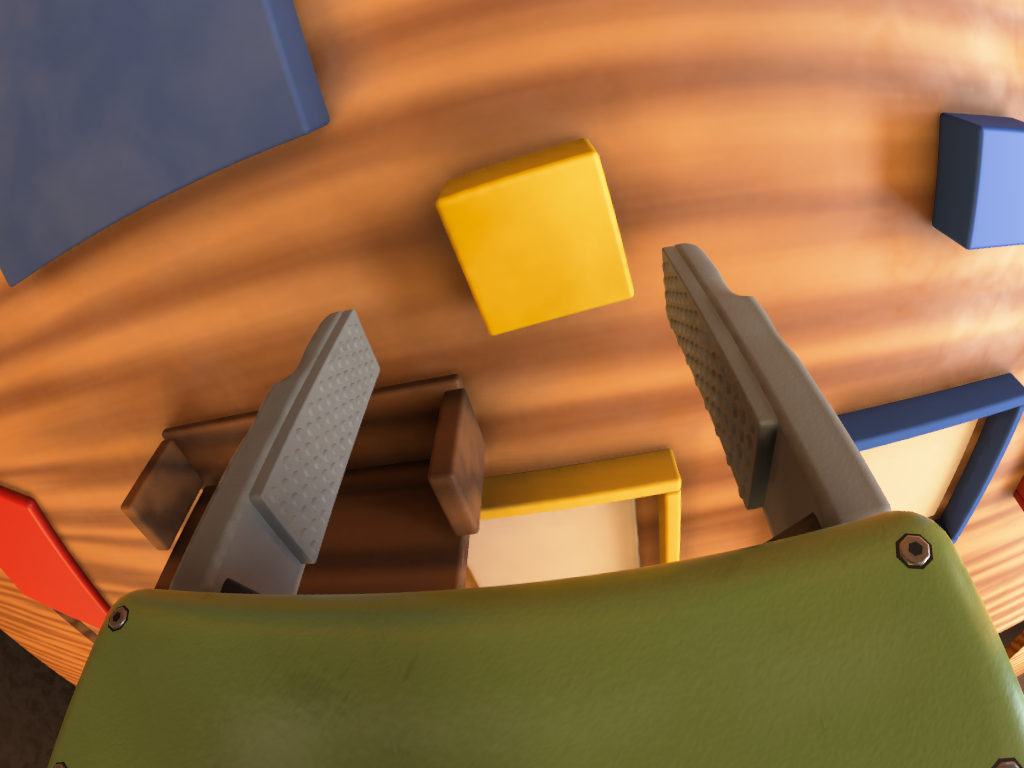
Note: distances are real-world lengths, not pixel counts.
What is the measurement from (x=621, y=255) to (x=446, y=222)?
5.4 cm

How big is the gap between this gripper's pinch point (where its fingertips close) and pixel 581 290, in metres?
0.029

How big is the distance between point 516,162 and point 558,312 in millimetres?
50

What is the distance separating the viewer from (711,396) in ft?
0.330

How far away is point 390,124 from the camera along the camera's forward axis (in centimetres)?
15.4

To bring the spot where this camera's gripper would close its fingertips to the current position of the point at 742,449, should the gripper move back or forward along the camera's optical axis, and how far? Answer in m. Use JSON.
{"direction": "back", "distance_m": 0.060}

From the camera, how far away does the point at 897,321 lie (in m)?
0.192

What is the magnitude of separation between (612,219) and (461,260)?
0.047 m

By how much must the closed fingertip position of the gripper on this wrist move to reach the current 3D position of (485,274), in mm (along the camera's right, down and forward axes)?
(-8, -12, 15)

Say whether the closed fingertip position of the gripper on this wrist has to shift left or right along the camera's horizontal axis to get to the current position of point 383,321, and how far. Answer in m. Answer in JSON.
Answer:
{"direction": "left", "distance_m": 0.050}

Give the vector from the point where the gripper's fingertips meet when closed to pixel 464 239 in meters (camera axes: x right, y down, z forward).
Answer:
(-0.014, -0.021, 0.008)

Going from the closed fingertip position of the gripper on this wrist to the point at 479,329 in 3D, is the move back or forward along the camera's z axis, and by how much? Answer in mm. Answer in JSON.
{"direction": "forward", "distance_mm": 57}

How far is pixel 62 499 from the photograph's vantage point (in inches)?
11.39

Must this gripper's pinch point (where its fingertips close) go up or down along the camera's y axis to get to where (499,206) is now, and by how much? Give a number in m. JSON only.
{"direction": "up", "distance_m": 0.030}

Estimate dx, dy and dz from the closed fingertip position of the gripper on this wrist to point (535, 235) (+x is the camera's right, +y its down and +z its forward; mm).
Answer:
(7, -22, 7)

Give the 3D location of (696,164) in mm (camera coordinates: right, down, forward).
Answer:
(63, -75, 160)

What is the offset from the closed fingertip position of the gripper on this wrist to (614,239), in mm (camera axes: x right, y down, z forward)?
(31, -21, 7)

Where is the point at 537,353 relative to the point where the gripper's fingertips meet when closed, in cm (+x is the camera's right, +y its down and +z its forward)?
(1.0, 1.0, 6.3)

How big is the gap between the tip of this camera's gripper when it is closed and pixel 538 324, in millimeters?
56

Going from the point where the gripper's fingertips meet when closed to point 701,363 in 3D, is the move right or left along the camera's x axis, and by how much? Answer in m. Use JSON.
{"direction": "right", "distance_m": 0.041}
